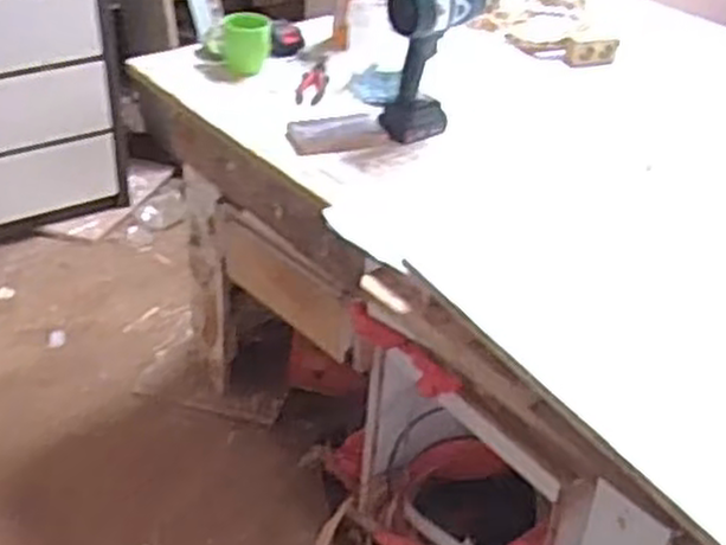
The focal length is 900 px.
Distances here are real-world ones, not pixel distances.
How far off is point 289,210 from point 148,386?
2.832 ft

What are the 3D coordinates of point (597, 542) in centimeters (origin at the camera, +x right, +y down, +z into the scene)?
(32.7, 37.6, 126.1)

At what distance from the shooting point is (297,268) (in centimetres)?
174.7

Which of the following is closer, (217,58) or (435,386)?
(435,386)

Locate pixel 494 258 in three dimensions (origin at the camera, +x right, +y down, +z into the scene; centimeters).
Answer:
(23.4, -2.4, 160.3)

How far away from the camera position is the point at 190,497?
203.9cm

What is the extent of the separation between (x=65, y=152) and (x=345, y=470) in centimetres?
145.7

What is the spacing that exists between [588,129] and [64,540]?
1.381 meters

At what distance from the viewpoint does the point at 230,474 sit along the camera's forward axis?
210.1cm

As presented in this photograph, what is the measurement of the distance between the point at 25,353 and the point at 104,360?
0.241 m

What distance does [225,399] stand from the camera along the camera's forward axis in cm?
228.8

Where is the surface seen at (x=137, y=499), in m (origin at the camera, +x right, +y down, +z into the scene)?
(-0.507, 0.511, 2.008)

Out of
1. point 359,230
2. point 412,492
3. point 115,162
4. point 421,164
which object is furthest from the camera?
point 115,162

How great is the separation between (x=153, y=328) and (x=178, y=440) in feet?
1.386

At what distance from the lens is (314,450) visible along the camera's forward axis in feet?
6.946

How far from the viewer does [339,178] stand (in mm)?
1399

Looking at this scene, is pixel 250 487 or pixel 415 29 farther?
pixel 250 487

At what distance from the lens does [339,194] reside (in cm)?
136.6

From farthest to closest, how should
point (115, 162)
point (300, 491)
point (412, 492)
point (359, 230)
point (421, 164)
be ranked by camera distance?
point (115, 162)
point (300, 491)
point (412, 492)
point (421, 164)
point (359, 230)

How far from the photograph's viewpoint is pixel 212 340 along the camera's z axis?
219.3 cm

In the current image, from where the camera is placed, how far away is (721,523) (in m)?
1.477

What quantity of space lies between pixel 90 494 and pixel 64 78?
1.309 m

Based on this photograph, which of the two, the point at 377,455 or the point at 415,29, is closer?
the point at 415,29
